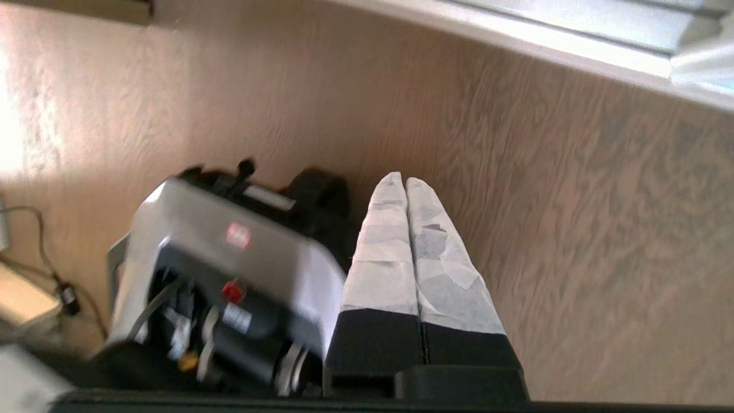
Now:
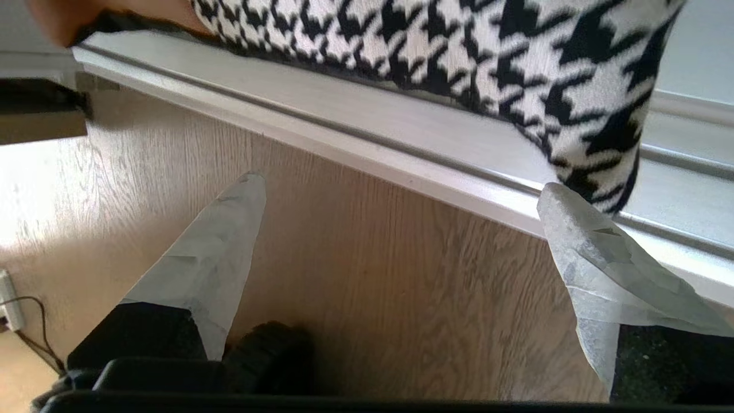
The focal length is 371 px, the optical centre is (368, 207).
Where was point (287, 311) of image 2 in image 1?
[328, 167]
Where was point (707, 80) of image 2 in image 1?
out of view
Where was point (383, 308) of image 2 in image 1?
[412, 149]
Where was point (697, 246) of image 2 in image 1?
[616, 43]
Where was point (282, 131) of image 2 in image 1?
out of view
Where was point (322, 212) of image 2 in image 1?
[371, 77]
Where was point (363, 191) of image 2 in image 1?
[406, 57]
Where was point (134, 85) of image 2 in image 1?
out of view
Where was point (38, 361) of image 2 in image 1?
[20, 287]
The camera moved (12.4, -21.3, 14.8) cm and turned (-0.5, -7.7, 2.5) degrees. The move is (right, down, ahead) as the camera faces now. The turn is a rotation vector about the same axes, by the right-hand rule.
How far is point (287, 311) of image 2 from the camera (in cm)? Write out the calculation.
In image 1: (328, 167)
Lens distortion: small
Without the rotation = (328, 167) rotated by (0.5, 7.7, -2.5) degrees = (376, 165)
Parallax in y = 165 - 311 = -146 px
Pixels from centre = 165 - 207 = -42 px
Depth = (focal length × move down - pixels from centre × move ahead) / parallax = (371 × (-21.3) - (-42) × 14.8) / (-146) = (-7902.3 - (-621.6)) / (-146) = -7280.7 / (-146) = 49.9 cm
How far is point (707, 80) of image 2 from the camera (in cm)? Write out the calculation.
In image 1: out of view, so can't triangulate
Depth by eye ≈ 17.6 cm
